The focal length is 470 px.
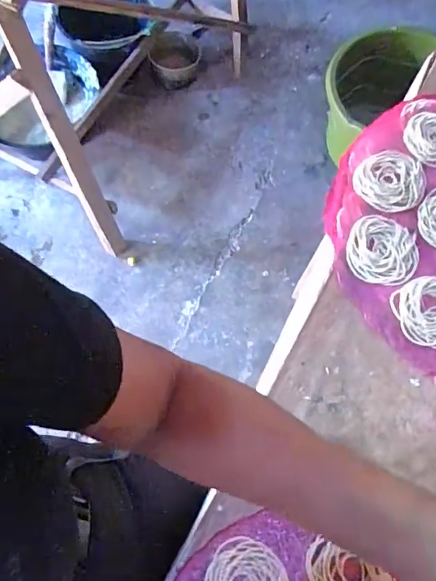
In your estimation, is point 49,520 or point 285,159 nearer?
point 49,520

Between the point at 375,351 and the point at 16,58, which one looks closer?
the point at 375,351

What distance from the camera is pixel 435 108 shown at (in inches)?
22.73

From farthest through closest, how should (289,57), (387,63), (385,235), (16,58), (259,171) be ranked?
(289,57) > (259,171) > (387,63) > (16,58) > (385,235)

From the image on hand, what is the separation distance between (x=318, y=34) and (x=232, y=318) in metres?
1.43

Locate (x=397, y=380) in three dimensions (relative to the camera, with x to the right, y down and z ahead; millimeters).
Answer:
(181, 91, 487)

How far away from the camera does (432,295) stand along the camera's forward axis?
0.51 metres

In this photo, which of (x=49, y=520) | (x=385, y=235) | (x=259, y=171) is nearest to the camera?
(x=49, y=520)

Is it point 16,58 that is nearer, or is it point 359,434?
point 359,434

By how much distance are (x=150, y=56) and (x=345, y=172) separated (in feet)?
4.58

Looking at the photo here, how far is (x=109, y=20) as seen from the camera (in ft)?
5.33

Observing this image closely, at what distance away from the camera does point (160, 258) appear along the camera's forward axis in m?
1.55

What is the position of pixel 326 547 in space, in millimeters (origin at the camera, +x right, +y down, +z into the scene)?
(95, 225, 424)

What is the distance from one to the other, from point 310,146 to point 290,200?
0.874ft

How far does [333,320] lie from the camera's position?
1.663 feet

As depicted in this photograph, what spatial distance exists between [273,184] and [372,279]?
121.3 cm

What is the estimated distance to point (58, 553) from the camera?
383 mm

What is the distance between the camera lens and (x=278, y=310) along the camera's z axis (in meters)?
1.50

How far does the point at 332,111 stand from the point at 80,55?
93.9cm

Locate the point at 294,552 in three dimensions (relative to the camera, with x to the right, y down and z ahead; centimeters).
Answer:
(6.7, 22.8, 42.2)

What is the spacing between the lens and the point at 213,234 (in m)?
1.62

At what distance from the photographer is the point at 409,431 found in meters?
0.47

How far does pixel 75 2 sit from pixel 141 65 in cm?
72.0
